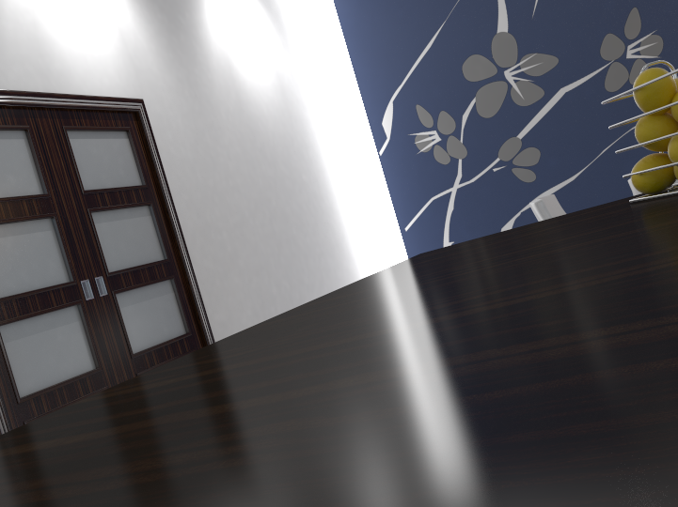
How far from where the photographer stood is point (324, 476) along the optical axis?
24cm

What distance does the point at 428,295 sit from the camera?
2.22ft

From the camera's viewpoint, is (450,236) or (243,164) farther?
(450,236)

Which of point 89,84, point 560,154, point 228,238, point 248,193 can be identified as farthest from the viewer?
point 560,154

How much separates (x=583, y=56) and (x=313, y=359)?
6.83m

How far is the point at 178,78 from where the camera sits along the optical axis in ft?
17.8

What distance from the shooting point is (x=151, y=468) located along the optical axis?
0.31 metres

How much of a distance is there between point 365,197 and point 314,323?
7.19 meters

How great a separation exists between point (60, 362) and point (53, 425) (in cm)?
356

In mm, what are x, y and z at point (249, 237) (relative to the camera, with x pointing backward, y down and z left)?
(-5720, -113, 615)

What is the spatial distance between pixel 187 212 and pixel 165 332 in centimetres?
83

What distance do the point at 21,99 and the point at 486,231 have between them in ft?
14.3

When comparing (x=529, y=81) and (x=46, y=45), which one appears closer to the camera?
(x=46, y=45)

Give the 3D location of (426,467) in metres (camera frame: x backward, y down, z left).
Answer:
(-0.22, 0.06, -0.02)

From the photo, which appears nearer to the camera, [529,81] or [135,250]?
[135,250]

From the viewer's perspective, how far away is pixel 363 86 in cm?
756

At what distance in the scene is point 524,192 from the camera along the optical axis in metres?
7.13

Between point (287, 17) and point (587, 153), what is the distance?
2.80 metres

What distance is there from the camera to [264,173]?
617 centimetres

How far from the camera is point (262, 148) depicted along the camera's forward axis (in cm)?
624

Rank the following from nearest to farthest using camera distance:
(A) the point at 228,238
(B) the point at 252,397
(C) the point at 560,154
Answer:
(B) the point at 252,397 → (A) the point at 228,238 → (C) the point at 560,154

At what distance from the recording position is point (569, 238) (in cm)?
83

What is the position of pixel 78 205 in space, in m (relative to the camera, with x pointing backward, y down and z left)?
(-4.25, -0.25, 1.34)
